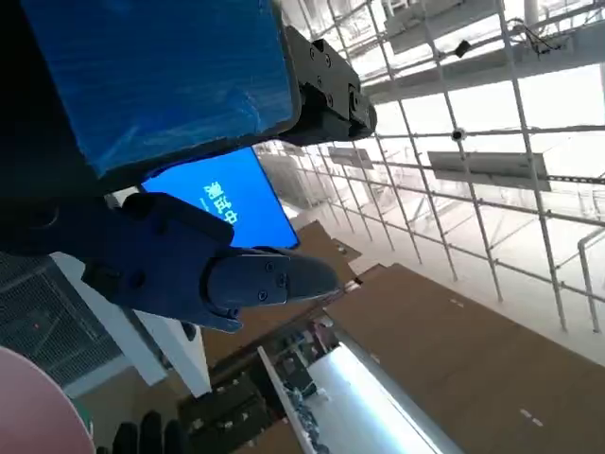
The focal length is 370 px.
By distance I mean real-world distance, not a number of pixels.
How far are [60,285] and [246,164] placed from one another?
692 millimetres

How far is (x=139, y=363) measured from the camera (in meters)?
1.021

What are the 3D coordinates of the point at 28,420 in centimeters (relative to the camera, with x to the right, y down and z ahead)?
(-21.5, 15.1, 29.0)

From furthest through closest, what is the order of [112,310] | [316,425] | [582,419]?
[316,425] > [582,419] > [112,310]

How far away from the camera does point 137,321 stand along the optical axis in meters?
1.040

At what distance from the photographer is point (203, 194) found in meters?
1.220

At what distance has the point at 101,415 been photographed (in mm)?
1864

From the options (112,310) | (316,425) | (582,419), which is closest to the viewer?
(112,310)

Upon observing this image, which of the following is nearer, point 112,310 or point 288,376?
point 112,310

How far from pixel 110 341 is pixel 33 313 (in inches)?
9.28

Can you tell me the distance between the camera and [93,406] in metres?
1.831

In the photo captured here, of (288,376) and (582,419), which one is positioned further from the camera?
(288,376)

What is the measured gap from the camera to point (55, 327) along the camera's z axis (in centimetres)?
114.1

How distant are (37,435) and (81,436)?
0.032 m

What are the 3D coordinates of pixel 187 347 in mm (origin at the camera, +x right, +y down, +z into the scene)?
(-334, 347, 1087)

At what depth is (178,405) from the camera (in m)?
2.971

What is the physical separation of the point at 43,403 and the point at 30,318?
1026 millimetres

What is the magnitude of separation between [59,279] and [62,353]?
0.242m

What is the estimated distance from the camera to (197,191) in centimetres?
121.1

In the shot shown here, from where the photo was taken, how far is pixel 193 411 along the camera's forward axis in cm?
283.1

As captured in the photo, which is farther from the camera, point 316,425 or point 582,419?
point 316,425

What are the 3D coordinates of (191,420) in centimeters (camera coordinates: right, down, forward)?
(-82.2, 143.0, 275.5)

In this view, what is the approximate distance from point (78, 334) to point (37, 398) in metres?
1.023
